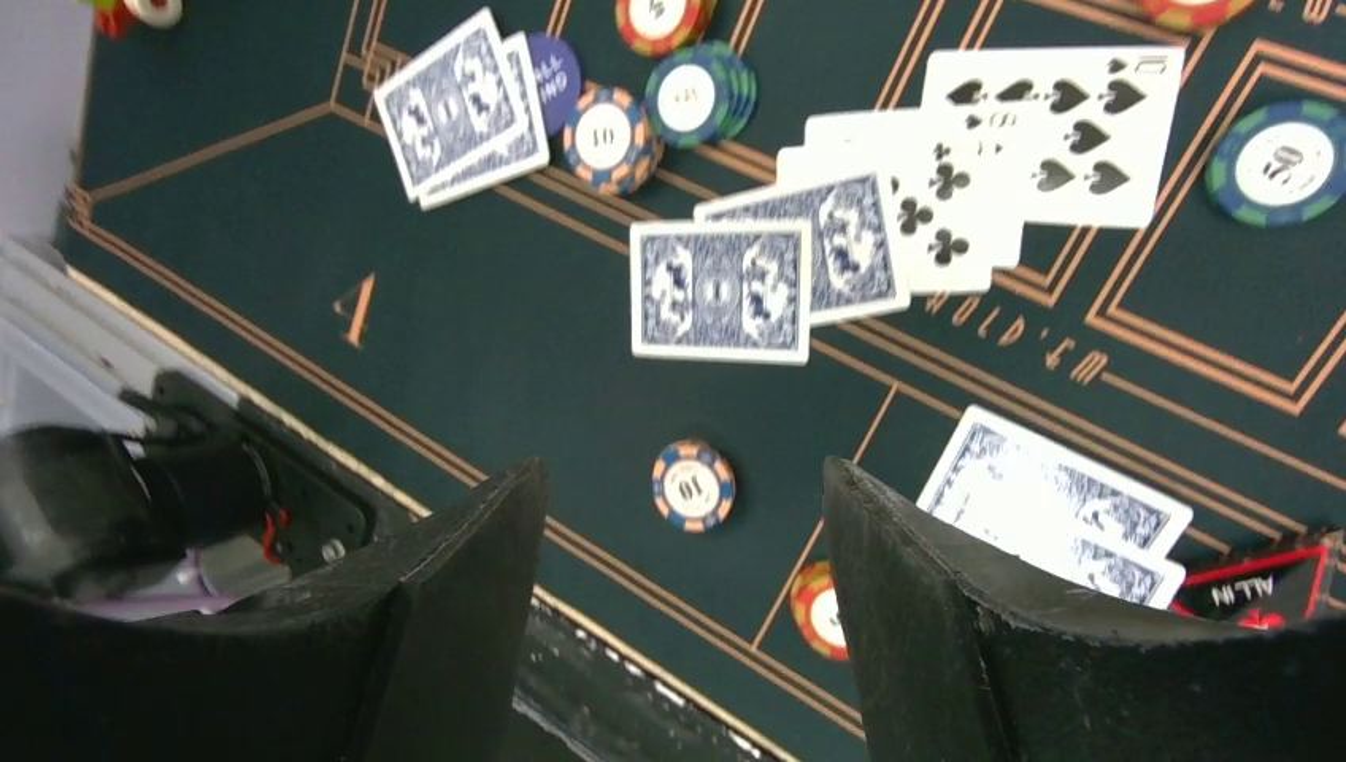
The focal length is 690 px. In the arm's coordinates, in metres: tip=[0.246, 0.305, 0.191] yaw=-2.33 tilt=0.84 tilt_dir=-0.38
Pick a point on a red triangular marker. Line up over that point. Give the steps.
Red triangular marker: pixel (1270, 591)
Where the gripper would land: (831, 432)
Offset right in the image ≈ 0.163 m
Offset up in the image ≈ -0.053 m
Image right, in the arm's axes = (cos(yaw), sin(yaw)) = (cos(-2.33), sin(-2.33)) = (-0.688, -0.725)
Image up, in the arm's axes = (-sin(yaw), cos(yaw)) = (0.725, -0.688)
Move = offset right * image right + offset up * image up = 0.163 * (-0.688, -0.725) + (-0.053) * (0.725, -0.688) = (-0.151, -0.082) m
Goal = tip + move = (0.246, 0.305) + (-0.151, -0.082) = (0.095, 0.223) m
Distance to move = sqrt((-0.151)^2 + (-0.082)^2) = 0.172 m
Lined up before moving (within 0.02 m)? 0.172 >= 0.02, so no
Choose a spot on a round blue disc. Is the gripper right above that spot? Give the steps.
Round blue disc: pixel (551, 67)
Where the gripper would land: (831, 432)
Offset right in the image ≈ -0.131 m
Offset up in the image ≈ 0.173 m
Image right, in the arm's axes = (cos(yaw), sin(yaw)) = (cos(-2.33), sin(-2.33)) = (-0.688, -0.725)
Image up, in the arm's axes = (-sin(yaw), cos(yaw)) = (0.725, -0.688)
Move = offset right * image right + offset up * image up = -0.131 * (-0.688, -0.725) + 0.173 * (0.725, -0.688) = (0.216, -0.024) m
Goal = tip + move = (0.246, 0.305) + (0.216, -0.024) = (0.462, 0.281) m
Distance to move = sqrt(0.216^2 + (-0.024)^2) = 0.217 m
Lined up (within 0.02 m)? 0.217 >= 0.02, so no
